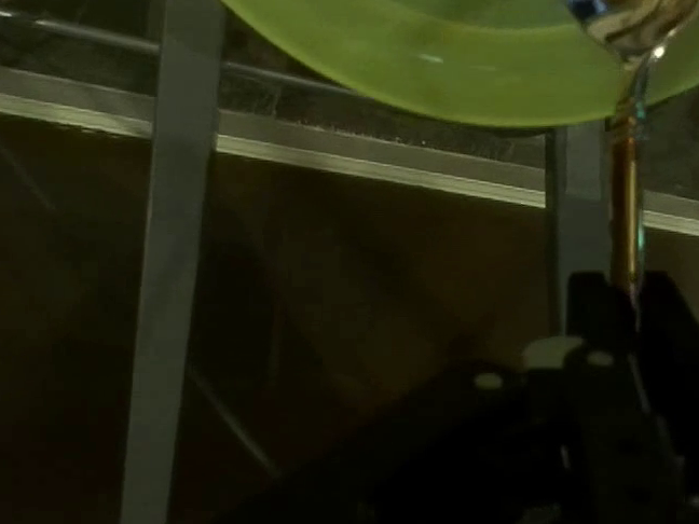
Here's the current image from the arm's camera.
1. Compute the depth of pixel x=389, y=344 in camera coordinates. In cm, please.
66.4 cm
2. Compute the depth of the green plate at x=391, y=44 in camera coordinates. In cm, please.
19.6 cm
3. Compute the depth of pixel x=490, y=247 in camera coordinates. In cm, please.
82.4 cm
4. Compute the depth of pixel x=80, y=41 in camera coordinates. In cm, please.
94.7 cm
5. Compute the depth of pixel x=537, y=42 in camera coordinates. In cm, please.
19.9 cm
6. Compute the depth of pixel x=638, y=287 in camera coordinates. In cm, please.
15.5 cm
